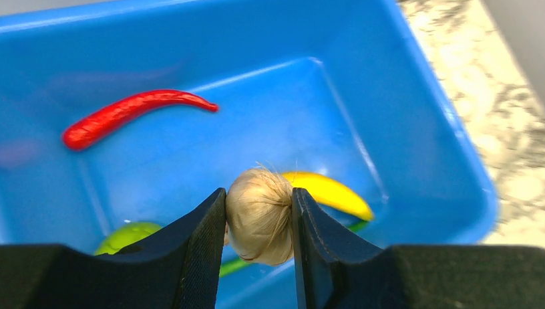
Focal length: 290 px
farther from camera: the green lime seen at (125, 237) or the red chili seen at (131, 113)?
The red chili is the more distant one.
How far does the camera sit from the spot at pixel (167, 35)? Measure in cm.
Estimated at 26.3 cm.
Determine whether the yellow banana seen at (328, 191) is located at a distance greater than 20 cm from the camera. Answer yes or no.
Yes.
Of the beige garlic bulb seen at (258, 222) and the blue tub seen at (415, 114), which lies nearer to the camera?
the beige garlic bulb
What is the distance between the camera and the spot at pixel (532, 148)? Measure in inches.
Depth: 19.7 in.
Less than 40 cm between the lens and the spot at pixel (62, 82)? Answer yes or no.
Yes.
